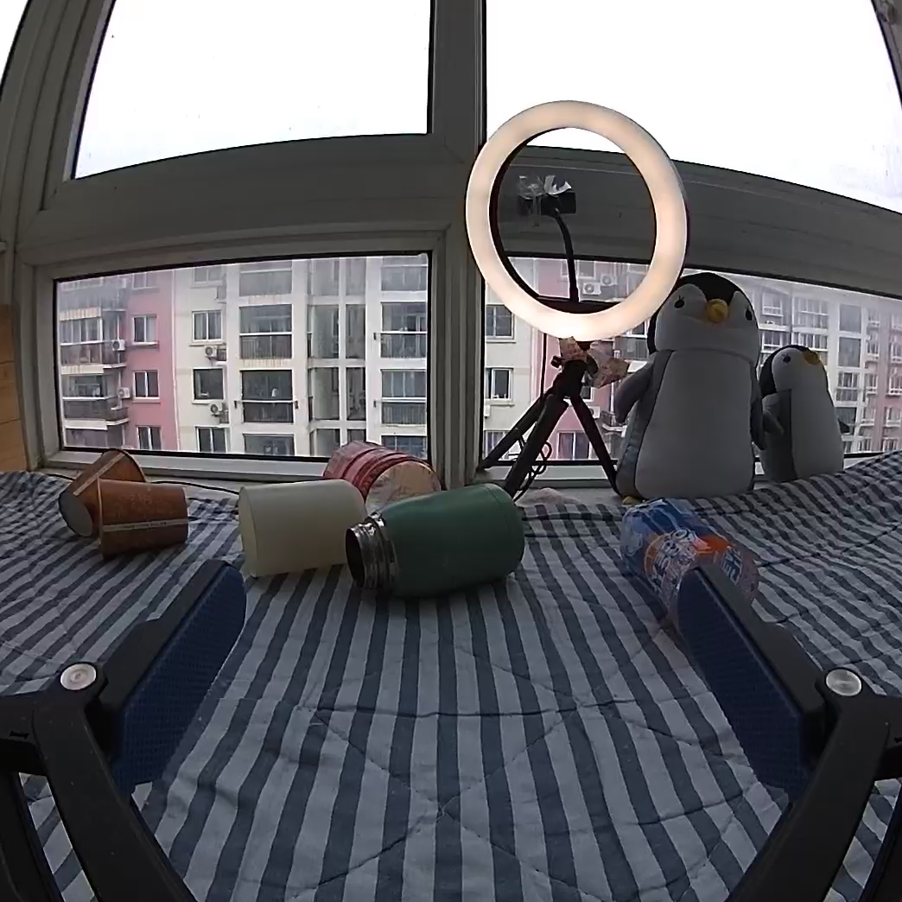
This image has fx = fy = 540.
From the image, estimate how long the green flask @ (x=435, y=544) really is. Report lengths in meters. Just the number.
0.136
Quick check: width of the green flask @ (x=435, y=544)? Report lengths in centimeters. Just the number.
7.4
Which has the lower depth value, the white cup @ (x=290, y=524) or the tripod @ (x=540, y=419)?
white cup
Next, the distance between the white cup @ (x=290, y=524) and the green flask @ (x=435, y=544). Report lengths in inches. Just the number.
4.6
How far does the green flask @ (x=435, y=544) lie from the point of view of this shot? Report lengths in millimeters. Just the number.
371
